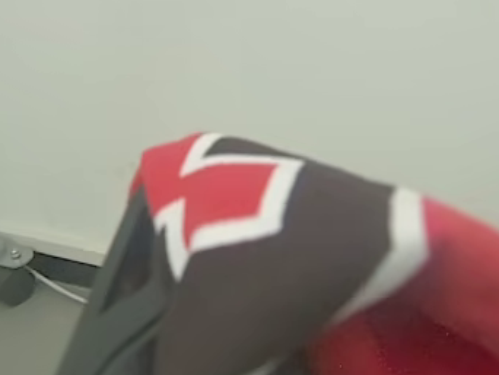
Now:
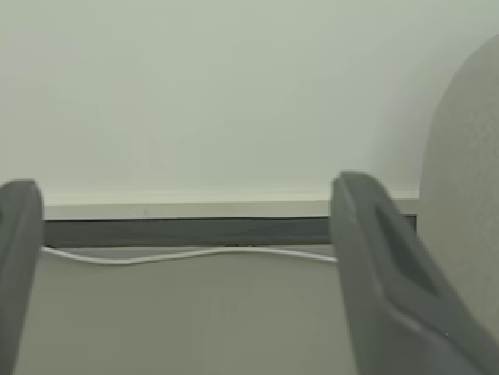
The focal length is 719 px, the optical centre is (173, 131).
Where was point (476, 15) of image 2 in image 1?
out of view
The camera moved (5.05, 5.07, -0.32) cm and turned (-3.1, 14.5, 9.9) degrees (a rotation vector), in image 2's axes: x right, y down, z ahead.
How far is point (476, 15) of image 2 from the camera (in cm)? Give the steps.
Same point in image 1: out of view, so can't triangulate
Depth ≈ 69.7 cm
